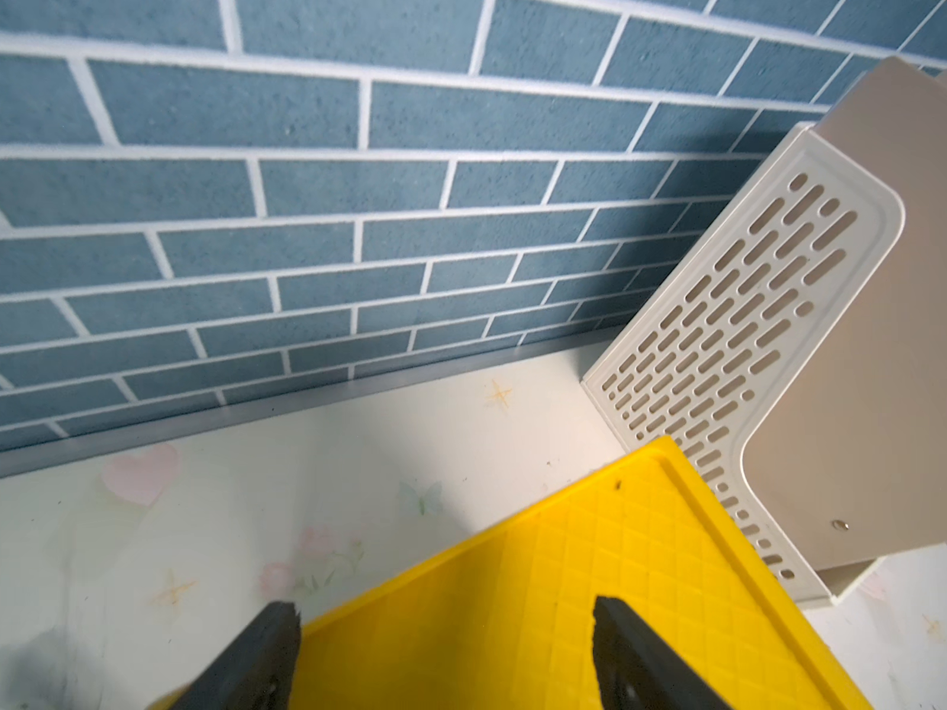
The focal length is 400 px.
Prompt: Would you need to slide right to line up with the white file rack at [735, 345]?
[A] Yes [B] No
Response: A

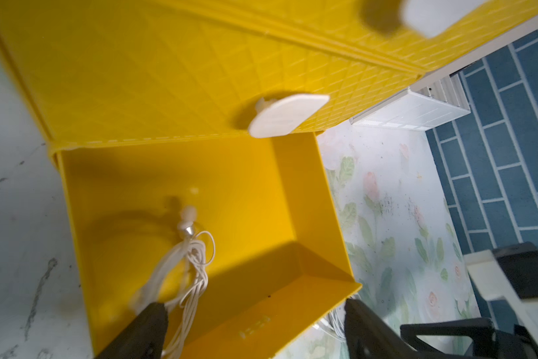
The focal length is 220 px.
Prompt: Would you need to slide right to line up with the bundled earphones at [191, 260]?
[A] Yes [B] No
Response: B

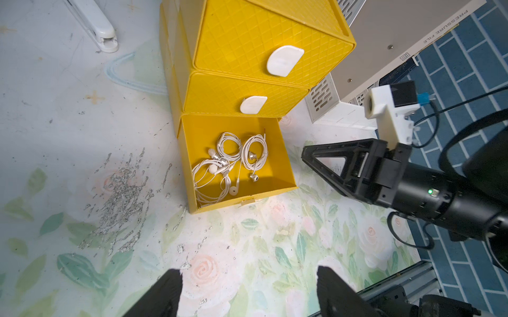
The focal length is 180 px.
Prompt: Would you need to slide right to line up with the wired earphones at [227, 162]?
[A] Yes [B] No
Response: B

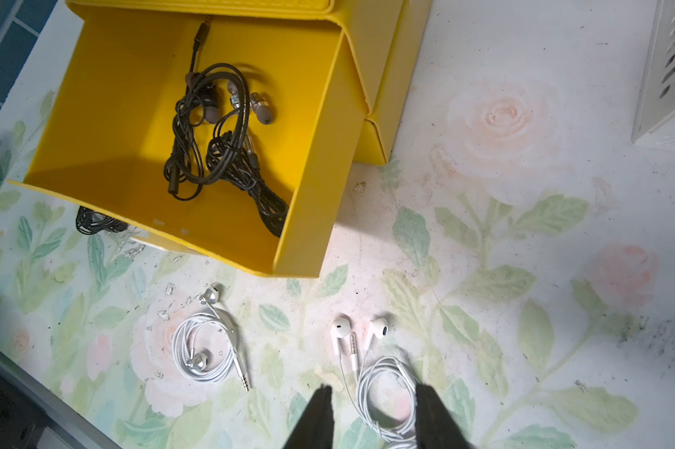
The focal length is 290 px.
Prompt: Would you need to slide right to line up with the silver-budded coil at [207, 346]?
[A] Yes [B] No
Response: B

